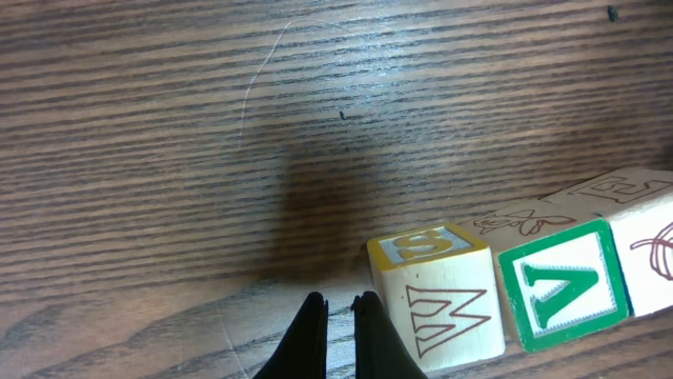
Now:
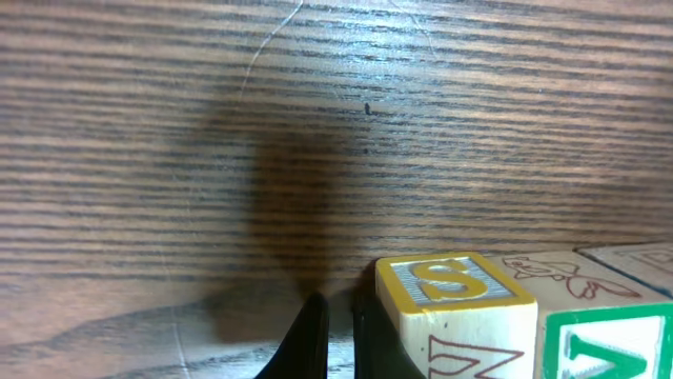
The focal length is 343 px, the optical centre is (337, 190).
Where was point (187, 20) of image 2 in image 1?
[193, 74]
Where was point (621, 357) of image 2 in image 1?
[573, 273]
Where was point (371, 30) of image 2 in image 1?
[333, 53]
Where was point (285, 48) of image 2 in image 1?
[269, 81]
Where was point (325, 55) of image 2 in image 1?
[301, 80]
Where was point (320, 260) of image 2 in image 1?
[327, 245]
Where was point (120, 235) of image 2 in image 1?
[167, 248]
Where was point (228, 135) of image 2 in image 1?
[237, 155]
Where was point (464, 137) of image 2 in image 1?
[426, 123]
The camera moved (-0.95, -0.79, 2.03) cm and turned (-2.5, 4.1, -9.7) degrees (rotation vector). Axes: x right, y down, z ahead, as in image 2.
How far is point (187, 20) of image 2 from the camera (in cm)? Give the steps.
Match in image 1: (193, 74)
Lens distortion: small
Without the rotation = (193, 74) rotated by (2.5, -4.1, 9.7) degrees = (185, 27)
Parallax in y = 27 - 20 = 7 px, too small to triangulate
Depth ~ 8.1 cm
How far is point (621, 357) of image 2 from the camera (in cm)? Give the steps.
Match in image 1: (573, 273)
Lens distortion: small
Without the rotation = (573, 273) rotated by (2.5, -4.1, 9.7) degrees = (521, 289)
Parallax in x = 521 - 621 = -100 px
Pixels from centre = 521 - 337 = 184 px
Depth = (focal length * move right - pixels from centre * move ahead) / parallax = (343 * (-0.95) - 184 * 2.03) / (-100) = (-325.85 - 373.52) / (-100) = -699.37 / (-100) = 7.0 cm
